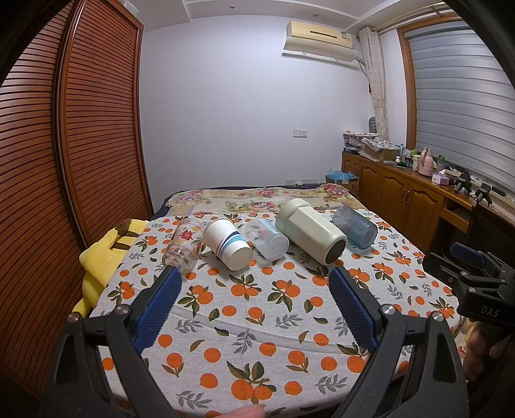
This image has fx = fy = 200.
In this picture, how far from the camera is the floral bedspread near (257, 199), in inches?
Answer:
54.7 inches
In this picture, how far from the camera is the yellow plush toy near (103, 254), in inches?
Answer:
17.9 inches
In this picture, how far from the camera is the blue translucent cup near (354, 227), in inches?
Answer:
15.2 inches
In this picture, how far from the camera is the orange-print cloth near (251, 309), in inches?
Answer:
10.3 inches
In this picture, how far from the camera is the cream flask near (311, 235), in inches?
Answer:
13.4 inches
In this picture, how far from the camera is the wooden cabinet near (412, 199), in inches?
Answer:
48.4 inches
